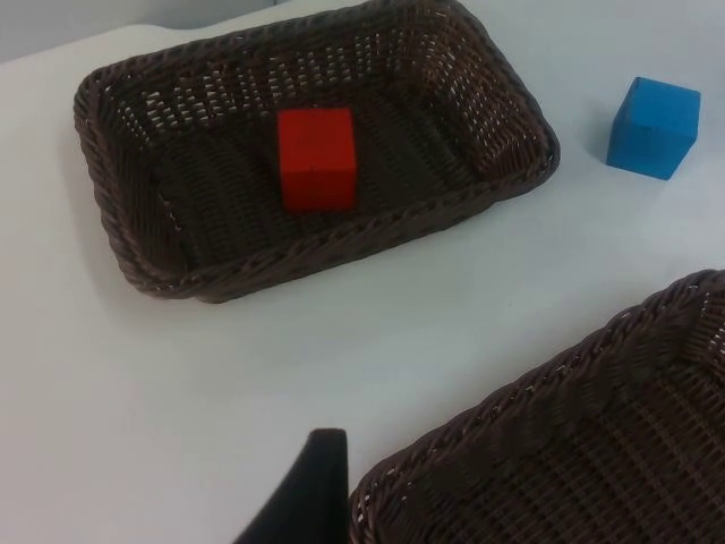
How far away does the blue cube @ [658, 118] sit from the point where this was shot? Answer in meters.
Maybe 0.507 m.
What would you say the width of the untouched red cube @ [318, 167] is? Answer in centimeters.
I'd estimate 4.8 cm.
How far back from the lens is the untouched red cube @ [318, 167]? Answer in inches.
Its depth is about 17.5 in.
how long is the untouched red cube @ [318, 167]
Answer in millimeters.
Around 68 mm long.
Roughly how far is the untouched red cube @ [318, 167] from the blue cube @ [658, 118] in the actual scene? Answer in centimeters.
Approximately 25.3 cm.
